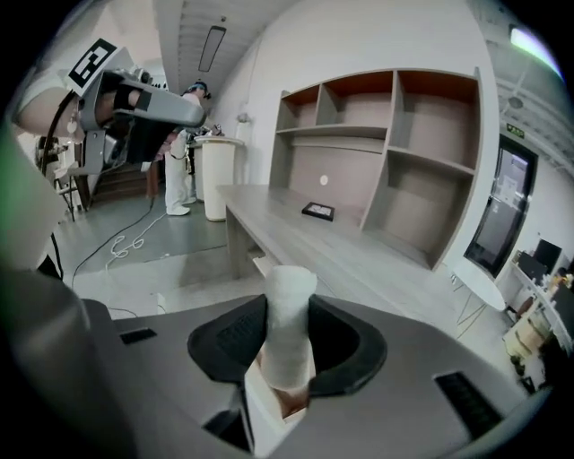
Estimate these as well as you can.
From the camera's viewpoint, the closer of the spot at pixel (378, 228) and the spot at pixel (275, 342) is the spot at pixel (275, 342).
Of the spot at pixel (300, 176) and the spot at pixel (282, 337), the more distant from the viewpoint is the spot at pixel (300, 176).
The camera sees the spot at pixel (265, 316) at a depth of 10.0 centimetres.
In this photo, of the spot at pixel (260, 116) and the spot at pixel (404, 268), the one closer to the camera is the spot at pixel (404, 268).
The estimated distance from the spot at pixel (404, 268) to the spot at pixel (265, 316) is 35.2 centimetres.
